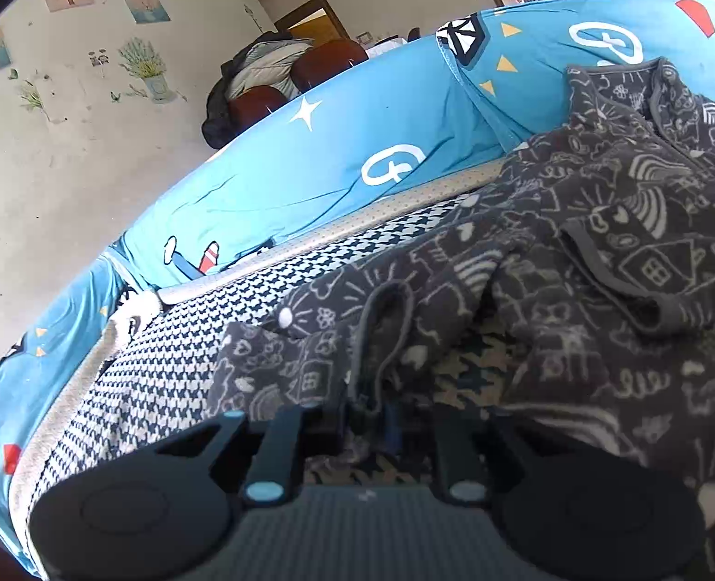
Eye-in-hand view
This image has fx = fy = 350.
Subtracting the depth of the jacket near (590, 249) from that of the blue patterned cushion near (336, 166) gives 23.6 centimetres.
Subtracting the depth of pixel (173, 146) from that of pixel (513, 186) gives -105.7 centimetres.
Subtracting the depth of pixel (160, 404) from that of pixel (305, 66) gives 98.8 centimetres.
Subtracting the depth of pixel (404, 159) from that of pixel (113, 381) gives 5.8 centimetres.
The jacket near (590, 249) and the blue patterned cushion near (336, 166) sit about 30.1 centimetres from each other.
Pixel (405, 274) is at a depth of 20.4 centimetres.
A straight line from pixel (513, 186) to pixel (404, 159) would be 15.0 centimetres long.
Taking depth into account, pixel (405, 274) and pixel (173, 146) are 151.5 centimetres apart.
